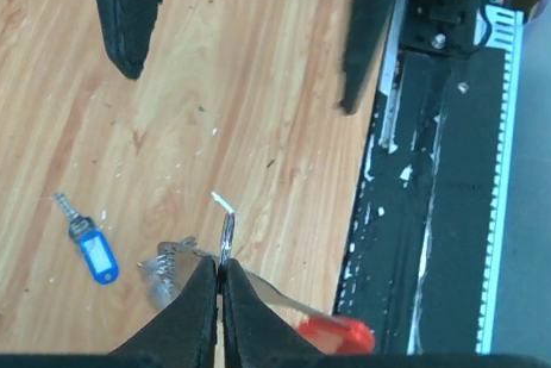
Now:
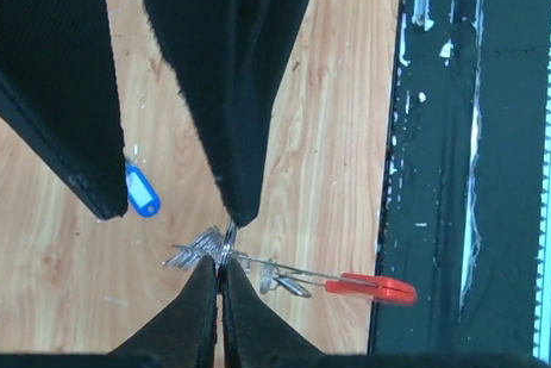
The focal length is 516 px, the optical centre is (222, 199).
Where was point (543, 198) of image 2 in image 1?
[480, 321]
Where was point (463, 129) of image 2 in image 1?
[414, 246]
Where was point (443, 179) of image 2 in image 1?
[393, 290]
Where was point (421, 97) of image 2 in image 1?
[380, 211]
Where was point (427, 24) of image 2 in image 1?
[392, 148]
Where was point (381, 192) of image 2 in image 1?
[335, 294]
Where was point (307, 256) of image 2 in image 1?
hidden
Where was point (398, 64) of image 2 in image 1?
[362, 178]
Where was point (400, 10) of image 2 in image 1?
[369, 131]
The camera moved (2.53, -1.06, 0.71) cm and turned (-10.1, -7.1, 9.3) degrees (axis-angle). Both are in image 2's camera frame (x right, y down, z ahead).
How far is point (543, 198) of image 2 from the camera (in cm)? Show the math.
Match in image 1: (480, 321)
Lens distortion: small
Without the rotation = (480, 321) rotated by (10.1, 7.1, -9.3) degrees = (570, 183)
Shift in x = 570 − 543 = 27 px
Pixels from centre = 570 − 222 = 348 px
Depth = (focal length × move right − pixels from centre × move ahead) / shift = (516 × 2.53 − 348 × 0.71) / 27 = (1305.48 − 247.08) / 27 = 1058.4 / 27 = 39.2 cm
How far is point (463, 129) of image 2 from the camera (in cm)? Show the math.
Match in image 1: (414, 246)
Lens distortion: small
Without the rotation = (414, 246) rotated by (10.1, 7.1, -9.3) degrees = (490, 116)
Shift in x = 490 − 463 = 27 px
Pixels from centre = 490 − 222 = 268 px
Depth = (focal length × move right − pixels from centre × move ahead) / shift = (516 × 2.53 − 268 × 0.71) / 27 = (1305.48 − 190.28) / 27 = 1115.2 / 27 = 41.3 cm
